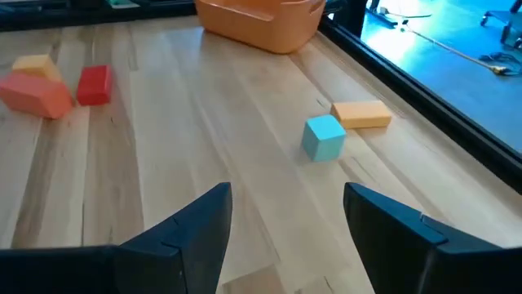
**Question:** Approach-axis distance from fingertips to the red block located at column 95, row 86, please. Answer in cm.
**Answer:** Something like 20.9cm.

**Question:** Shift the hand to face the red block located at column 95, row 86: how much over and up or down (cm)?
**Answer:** About 20.6cm to the left and 1.6cm up.

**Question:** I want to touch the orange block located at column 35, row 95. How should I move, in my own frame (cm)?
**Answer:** Go 23.8cm to the left, 1.3cm up and 16.4cm forward.

